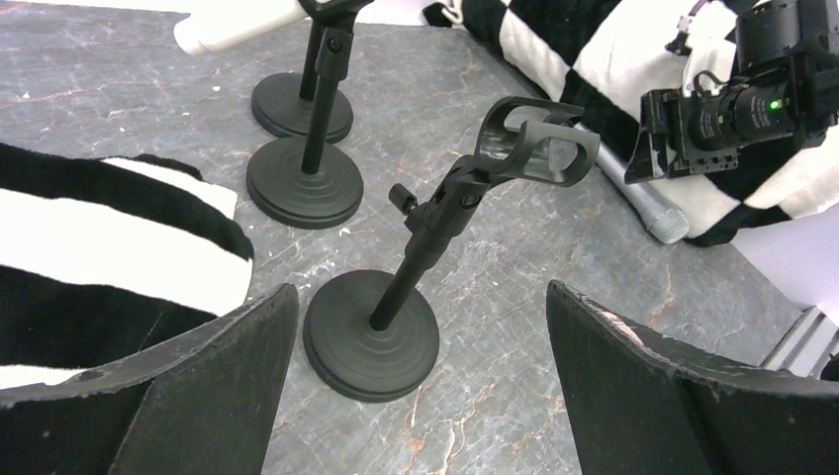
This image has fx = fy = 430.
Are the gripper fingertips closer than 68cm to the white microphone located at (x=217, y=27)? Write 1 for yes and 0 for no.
1
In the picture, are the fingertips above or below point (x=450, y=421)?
above
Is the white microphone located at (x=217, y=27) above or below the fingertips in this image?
above
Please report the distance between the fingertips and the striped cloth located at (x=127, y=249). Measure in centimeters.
24.2cm
